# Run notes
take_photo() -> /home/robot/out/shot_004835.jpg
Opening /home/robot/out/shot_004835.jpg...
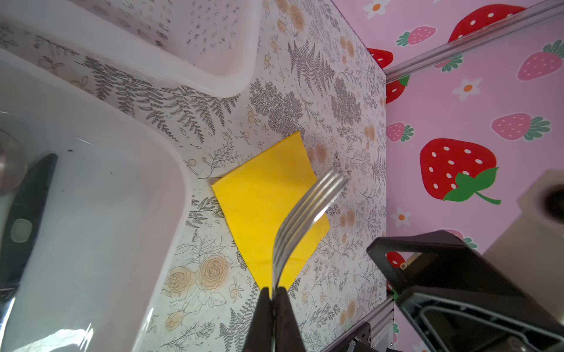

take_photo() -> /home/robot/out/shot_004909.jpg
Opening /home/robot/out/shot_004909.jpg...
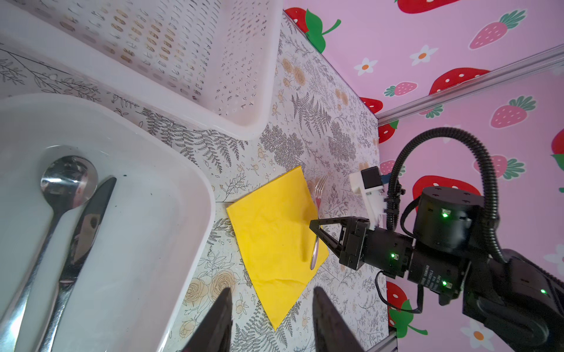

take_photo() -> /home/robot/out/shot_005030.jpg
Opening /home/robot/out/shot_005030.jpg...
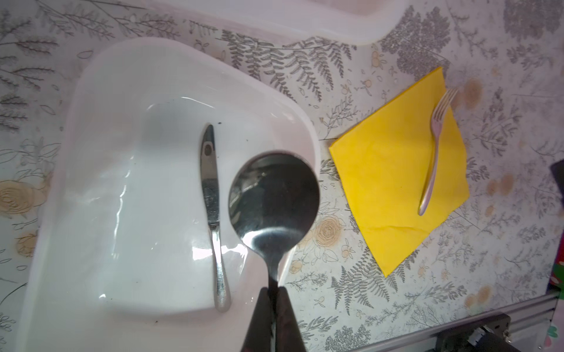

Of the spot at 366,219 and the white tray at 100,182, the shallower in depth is the white tray at 100,182.
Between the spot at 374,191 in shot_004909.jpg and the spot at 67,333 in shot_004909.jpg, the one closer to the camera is the spot at 67,333 in shot_004909.jpg.
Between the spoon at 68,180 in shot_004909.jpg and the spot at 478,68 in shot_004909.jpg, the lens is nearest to the spoon at 68,180 in shot_004909.jpg.
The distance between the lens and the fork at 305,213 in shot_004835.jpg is 8.1 cm.
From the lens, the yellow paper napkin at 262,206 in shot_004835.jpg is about 29.3 cm away.
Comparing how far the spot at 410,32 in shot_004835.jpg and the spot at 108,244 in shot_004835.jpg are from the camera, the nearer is the spot at 108,244 in shot_004835.jpg.
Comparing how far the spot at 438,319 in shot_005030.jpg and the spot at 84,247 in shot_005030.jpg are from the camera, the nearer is the spot at 84,247 in shot_005030.jpg.
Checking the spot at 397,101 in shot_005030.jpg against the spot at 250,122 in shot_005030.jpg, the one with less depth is the spot at 250,122 in shot_005030.jpg.
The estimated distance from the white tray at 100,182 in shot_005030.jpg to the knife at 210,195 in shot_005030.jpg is 8.7 cm.
